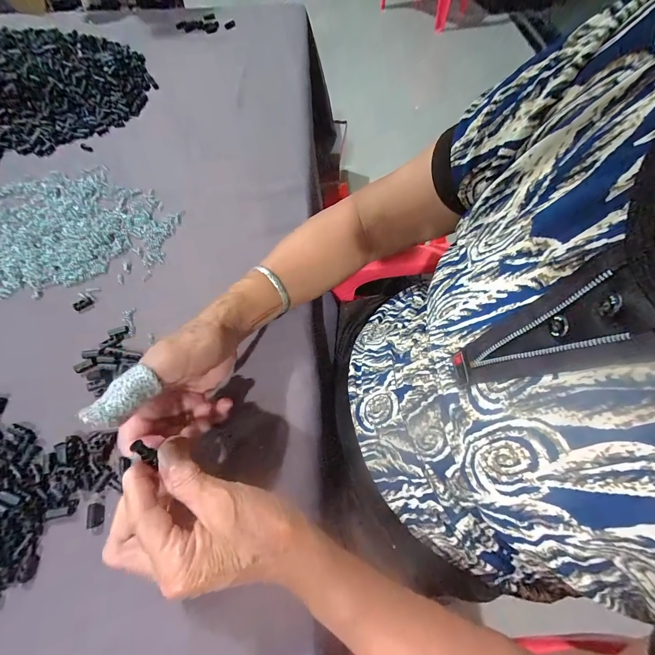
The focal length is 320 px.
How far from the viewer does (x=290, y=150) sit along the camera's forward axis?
1.01m

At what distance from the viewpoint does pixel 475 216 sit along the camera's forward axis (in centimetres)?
25.4

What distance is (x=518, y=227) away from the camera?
0.699ft

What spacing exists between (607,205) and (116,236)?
0.49 m

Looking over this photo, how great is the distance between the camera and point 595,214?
17.3 centimetres

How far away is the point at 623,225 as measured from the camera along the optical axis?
0.523ft

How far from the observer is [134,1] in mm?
773

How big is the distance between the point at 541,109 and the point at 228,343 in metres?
0.28

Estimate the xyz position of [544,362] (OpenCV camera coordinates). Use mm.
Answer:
(125, 20, 183)

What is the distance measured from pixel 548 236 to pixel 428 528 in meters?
0.25

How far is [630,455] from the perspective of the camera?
0.14 m

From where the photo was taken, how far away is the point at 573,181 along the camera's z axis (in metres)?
0.18

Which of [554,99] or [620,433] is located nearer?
[620,433]

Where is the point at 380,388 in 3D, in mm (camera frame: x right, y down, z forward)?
(51, 59, 304)

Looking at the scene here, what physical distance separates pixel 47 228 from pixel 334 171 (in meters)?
1.02

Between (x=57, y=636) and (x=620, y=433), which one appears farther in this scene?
(x=57, y=636)

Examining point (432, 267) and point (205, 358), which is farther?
point (432, 267)

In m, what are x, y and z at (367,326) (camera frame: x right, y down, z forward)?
(0.048, -0.001, 0.382)

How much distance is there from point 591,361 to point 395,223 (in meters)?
0.23

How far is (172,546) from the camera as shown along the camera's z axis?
0.607ft

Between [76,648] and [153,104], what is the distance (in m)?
0.86

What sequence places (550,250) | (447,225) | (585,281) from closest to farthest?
1. (585,281)
2. (550,250)
3. (447,225)

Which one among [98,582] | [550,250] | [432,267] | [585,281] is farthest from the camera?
[98,582]
